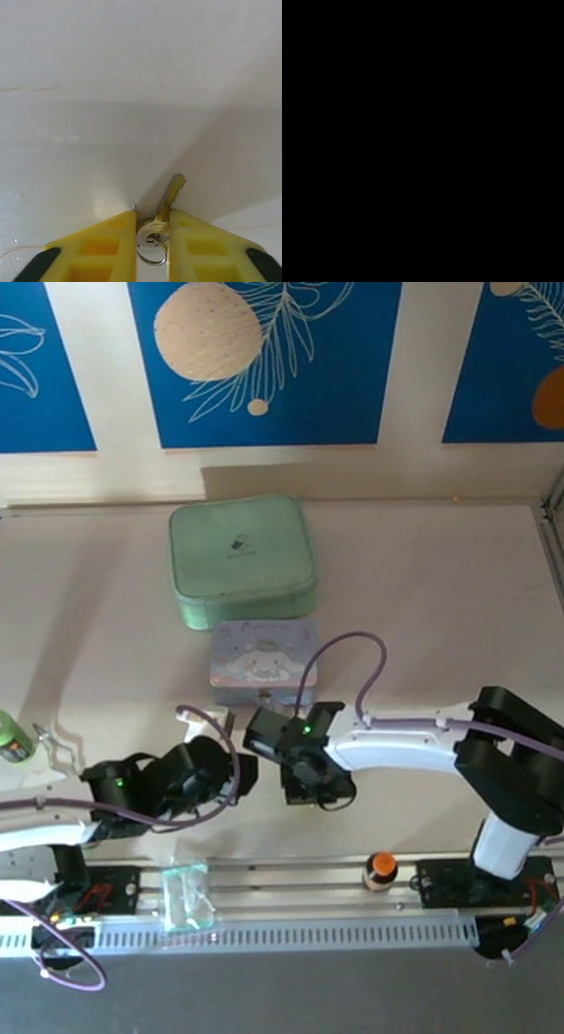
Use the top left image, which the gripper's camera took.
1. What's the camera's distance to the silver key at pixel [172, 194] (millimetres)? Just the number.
85
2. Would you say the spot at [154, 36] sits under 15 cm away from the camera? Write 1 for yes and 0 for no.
1
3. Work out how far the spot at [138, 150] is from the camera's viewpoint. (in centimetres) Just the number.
7.9
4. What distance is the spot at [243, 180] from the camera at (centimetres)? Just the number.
8.2
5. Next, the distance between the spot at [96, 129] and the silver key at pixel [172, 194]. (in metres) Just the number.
0.037
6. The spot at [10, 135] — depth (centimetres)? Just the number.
7.8
